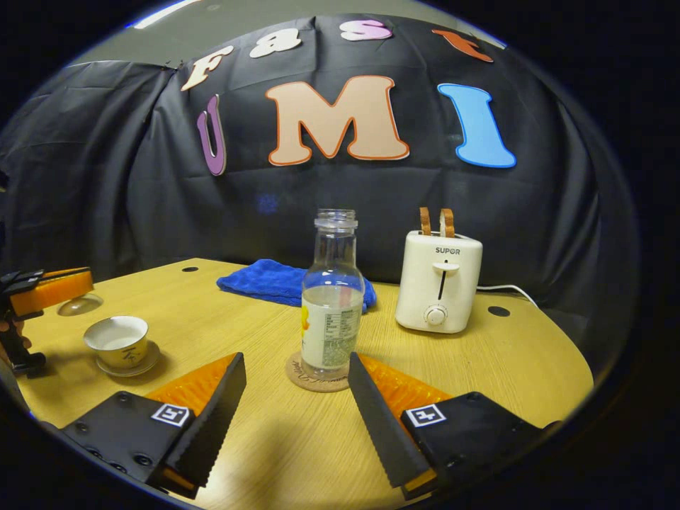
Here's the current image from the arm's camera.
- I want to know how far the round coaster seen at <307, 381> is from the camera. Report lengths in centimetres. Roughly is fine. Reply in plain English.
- In this image, the depth of the round coaster seen at <307, 381> is roughly 21 cm.
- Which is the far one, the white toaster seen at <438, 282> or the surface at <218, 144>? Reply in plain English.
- Comparing the white toaster seen at <438, 282> with the surface at <218, 144>, the object at greater depth is the surface at <218, 144>.
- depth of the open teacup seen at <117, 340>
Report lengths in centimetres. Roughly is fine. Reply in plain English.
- The estimated depth of the open teacup seen at <117, 340> from the camera is 16 cm.
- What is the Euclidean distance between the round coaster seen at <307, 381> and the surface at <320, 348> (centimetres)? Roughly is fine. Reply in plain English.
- The Euclidean distance from the round coaster seen at <307, 381> to the surface at <320, 348> measures 5 cm.
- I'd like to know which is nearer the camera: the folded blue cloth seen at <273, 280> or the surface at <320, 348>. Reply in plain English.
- Comparing the folded blue cloth seen at <273, 280> with the surface at <320, 348>, the nearer to the camera is the surface at <320, 348>.
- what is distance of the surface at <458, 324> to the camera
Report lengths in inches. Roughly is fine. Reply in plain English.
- The surface at <458, 324> has a depth from the camera of 12 in.
